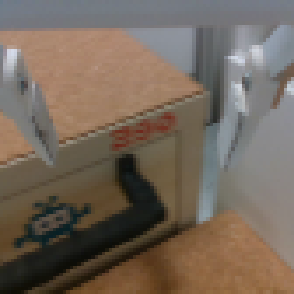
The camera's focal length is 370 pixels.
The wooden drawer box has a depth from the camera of forty-one centimetres.
